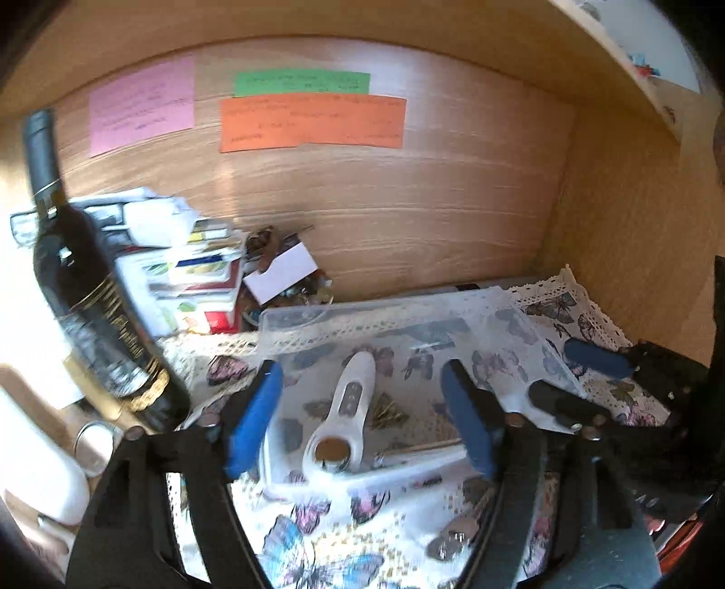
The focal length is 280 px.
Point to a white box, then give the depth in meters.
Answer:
(286, 272), 0.271 meters

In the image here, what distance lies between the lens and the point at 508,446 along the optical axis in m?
0.064

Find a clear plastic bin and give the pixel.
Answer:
(385,317)

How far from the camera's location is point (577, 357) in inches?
5.76

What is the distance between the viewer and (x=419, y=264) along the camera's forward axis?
1.328 ft

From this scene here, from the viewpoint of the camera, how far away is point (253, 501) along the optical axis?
0.523ft

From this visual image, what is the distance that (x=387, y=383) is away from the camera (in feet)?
0.883

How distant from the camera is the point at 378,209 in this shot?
0.338 metres

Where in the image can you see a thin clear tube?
(413, 450)

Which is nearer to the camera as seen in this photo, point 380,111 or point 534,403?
point 534,403

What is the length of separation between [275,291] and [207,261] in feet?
0.267

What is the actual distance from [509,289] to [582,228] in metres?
0.175

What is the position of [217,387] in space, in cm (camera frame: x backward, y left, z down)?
(-23.7, 14.3, 9.3)

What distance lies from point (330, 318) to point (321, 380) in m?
0.066

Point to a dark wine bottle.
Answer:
[91, 295]

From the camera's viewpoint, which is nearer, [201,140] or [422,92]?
[201,140]

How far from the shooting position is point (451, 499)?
0.562ft

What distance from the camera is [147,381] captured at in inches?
6.57

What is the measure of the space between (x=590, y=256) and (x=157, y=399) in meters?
0.588

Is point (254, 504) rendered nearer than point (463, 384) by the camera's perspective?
No

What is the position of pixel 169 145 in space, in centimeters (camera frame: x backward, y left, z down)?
(-21.5, 20.8, -16.0)

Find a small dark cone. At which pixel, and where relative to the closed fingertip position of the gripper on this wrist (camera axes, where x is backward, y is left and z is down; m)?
(388,410), offset (-0.112, -0.024, 0.074)
